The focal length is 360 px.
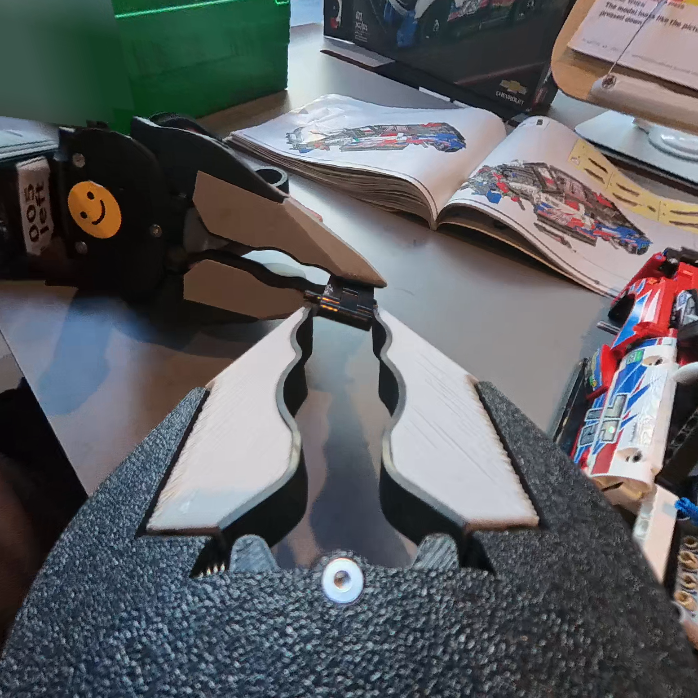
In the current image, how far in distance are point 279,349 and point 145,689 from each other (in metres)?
0.079

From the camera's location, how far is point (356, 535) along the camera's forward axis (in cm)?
17.2

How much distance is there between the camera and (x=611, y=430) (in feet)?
0.569

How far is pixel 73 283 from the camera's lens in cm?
26.4

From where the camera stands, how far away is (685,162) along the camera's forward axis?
1.415 ft

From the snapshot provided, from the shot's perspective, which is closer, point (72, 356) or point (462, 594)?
point (462, 594)

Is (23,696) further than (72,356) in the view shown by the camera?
No

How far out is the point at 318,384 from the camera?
223 mm

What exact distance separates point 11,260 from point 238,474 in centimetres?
13.9

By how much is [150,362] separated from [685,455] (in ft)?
0.900

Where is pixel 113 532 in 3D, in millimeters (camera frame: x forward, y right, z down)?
(61, -40, 31)

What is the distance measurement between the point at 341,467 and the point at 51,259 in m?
0.244

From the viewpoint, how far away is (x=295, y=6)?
78.4 cm

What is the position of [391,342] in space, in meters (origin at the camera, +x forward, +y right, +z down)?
(0.114, 0.013, -0.002)

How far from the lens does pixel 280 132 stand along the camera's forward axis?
41.0cm

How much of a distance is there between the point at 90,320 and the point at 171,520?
0.236 metres

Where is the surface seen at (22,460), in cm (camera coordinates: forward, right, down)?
(29.0, -26.4, 9.0)

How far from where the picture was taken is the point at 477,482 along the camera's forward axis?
0.231 feet

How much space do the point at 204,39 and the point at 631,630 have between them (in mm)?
546

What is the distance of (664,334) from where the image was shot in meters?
0.199

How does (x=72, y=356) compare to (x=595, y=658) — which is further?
(x=72, y=356)
